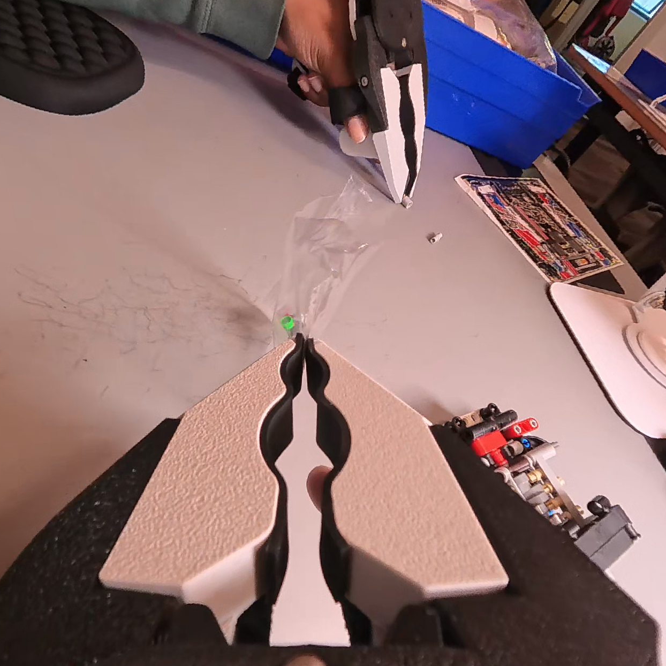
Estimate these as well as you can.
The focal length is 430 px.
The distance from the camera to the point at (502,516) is 7.2 cm.
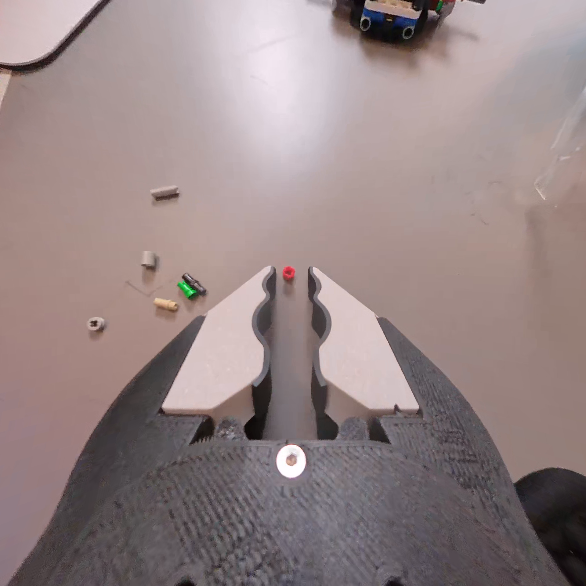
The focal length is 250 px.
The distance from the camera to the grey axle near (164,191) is 15.5 cm.
